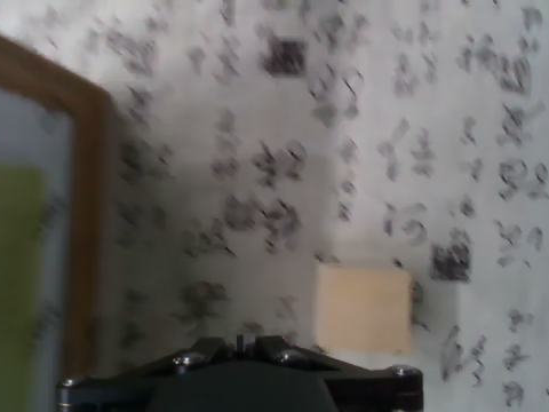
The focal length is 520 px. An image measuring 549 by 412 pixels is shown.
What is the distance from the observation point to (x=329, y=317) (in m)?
0.360

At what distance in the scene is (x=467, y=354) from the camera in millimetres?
419

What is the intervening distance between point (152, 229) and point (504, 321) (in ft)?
0.948

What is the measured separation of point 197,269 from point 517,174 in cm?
26.8

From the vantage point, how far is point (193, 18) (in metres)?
0.418

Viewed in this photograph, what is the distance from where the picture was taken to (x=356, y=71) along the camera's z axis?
42.4 centimetres

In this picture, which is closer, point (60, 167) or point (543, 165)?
point (60, 167)

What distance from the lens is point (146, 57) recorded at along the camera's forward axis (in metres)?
0.415

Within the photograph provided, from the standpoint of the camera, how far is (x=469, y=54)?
429mm

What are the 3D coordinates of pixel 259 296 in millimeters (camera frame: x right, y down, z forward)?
(-12, 72, 412)

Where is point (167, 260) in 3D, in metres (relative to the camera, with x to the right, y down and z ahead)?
(-0.085, 0.043, 0.409)

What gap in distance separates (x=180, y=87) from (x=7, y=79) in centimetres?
14.3

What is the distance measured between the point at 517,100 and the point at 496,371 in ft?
0.712

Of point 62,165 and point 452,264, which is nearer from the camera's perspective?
point 62,165

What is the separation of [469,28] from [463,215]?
6.02 inches

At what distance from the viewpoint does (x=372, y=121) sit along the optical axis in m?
0.422

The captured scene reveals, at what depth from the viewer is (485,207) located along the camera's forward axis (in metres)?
0.425

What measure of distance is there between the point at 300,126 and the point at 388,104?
0.073 m

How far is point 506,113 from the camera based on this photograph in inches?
16.89

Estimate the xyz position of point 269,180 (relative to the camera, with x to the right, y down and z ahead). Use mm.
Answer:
(-4, -21, 416)

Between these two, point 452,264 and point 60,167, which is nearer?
point 60,167
